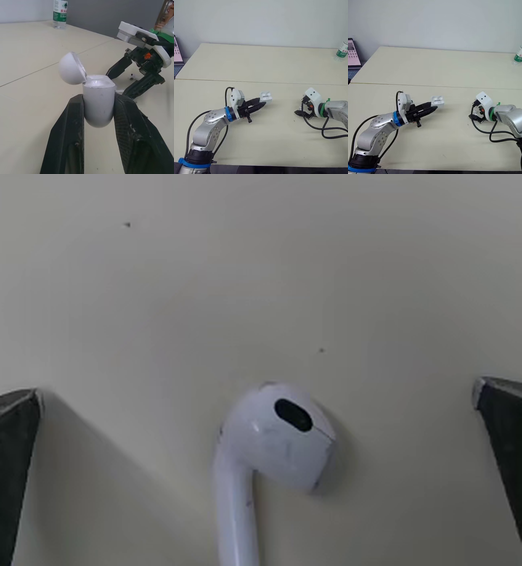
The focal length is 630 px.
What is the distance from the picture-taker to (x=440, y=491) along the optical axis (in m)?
0.105

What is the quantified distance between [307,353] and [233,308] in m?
0.015

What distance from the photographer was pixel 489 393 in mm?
105

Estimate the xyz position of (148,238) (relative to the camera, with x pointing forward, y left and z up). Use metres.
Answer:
(0.110, 0.020, 0.024)

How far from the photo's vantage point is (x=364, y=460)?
105 millimetres

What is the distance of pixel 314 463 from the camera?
10.2 centimetres

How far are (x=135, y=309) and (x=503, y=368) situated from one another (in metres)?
0.065

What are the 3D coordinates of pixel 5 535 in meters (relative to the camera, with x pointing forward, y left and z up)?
(0.083, 0.035, -0.023)

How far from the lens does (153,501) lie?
0.104 metres

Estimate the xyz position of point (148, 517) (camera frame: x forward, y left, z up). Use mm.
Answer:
(103, 19, -24)

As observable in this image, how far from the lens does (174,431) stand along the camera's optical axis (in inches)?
4.15

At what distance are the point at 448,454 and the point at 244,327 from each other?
1.58 inches

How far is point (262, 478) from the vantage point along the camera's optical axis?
0.104 meters

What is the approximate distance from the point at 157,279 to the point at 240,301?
1.5 centimetres

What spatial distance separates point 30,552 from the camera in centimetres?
10.1

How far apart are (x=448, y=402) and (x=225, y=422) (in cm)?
3.8

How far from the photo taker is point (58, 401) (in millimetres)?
106
